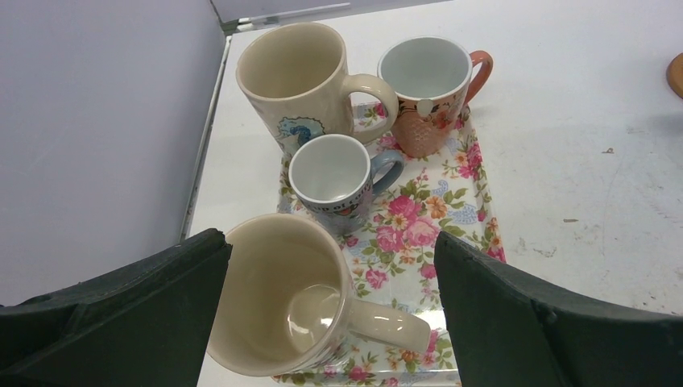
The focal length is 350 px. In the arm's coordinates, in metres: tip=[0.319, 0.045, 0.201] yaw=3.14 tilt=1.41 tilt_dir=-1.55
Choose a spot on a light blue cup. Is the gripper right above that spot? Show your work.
Light blue cup: pixel (333, 167)
Going straight down, the gripper lands at: (346, 274)
Offset right in the picture ≈ -0.022 m
Offset up in the picture ≈ 0.123 m
Picture right, in the arm's axes = (cos(yaw), sin(yaw)) = (cos(3.14), sin(3.14)) = (-1.000, 0.002)
Picture up, in the arm's axes = (-sin(yaw), cos(yaw)) = (-0.002, -1.000)
Move = offset right × picture right + offset up × picture up = -0.022 × (-1.000, 0.002) + 0.123 × (-0.002, -1.000) = (0.022, -0.123) m
New position = tip + move = (0.319, 0.045) + (0.022, -0.123) = (0.341, -0.078) m
Length of the move = √(0.022² + (-0.123)²) = 0.125 m
Lined up (within 0.02 m)? 0.125 ≥ 0.02, so no
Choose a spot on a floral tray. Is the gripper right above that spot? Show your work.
Floral tray: pixel (437, 199)
Going straight down, the gripper lands at: (346, 274)
Offset right in the picture ≈ 0.074 m
Offset up in the picture ≈ 0.116 m
Picture right, in the arm's axes = (cos(yaw), sin(yaw)) = (cos(3.14), sin(3.14)) = (-1.000, 0.002)
Picture up, in the arm's axes = (-sin(yaw), cos(yaw)) = (-0.002, -1.000)
Move = offset right × picture right + offset up × picture up = 0.074 × (-1.000, 0.002) + 0.116 × (-0.002, -1.000) = (-0.074, -0.116) m
New position = tip + move = (0.319, 0.045) + (-0.074, -0.116) = (0.245, -0.071) m
Length of the move = √((-0.074)² + (-0.116)²) = 0.138 m
Lined up (within 0.02 m)? 0.138 ≥ 0.02, so no
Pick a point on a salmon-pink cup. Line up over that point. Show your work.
Salmon-pink cup: pixel (425, 66)
Going straight down, the gripper lands at: (346, 274)
Offset right in the picture ≈ 0.071 m
Offset up in the picture ≈ 0.218 m
Picture right, in the arm's axes = (cos(yaw), sin(yaw)) = (cos(3.14), sin(3.14)) = (-1.000, 0.002)
Picture up, in the arm's axes = (-sin(yaw), cos(yaw)) = (-0.002, -1.000)
Move = offset right × picture right + offset up × picture up = 0.071 × (-1.000, 0.002) + 0.218 × (-0.002, -1.000) = (-0.071, -0.218) m
New position = tip + move = (0.319, 0.045) + (-0.071, -0.218) = (0.248, -0.173) m
Length of the move = √((-0.071)² + (-0.218)²) = 0.229 m
Lined up before the move (within 0.02 m)? 0.229 ≥ 0.02, so no
